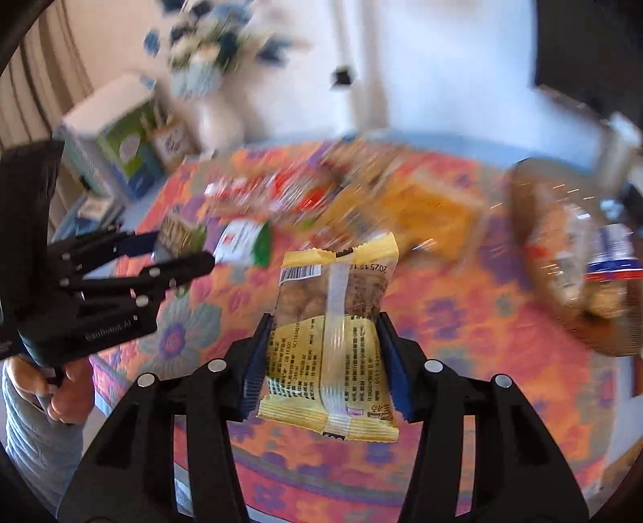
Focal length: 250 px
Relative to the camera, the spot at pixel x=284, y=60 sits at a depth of 35.0 cm.
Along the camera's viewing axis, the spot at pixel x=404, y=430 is 15.6 cm out.
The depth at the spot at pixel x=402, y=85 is 35.6 cm.
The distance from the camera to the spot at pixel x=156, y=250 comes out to 16.0 cm.
